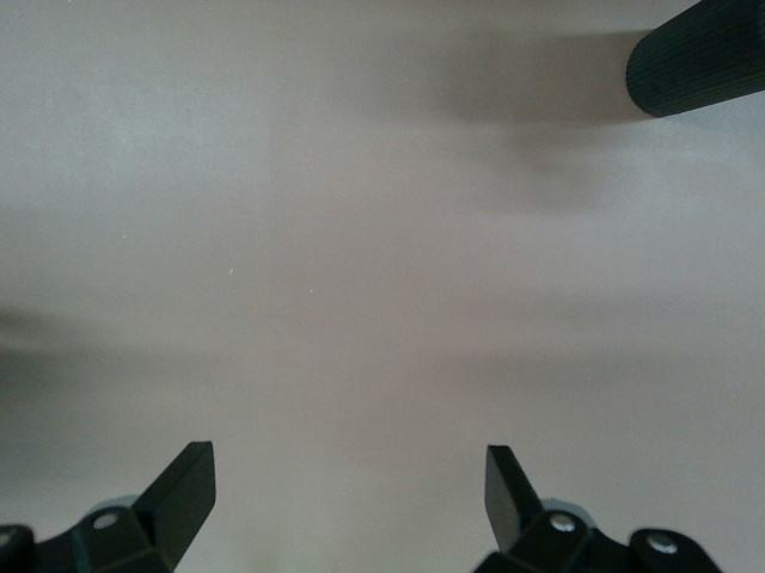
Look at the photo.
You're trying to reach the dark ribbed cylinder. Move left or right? right
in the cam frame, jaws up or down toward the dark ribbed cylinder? up
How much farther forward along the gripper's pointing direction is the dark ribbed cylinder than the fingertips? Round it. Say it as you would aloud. twenty-six centimetres
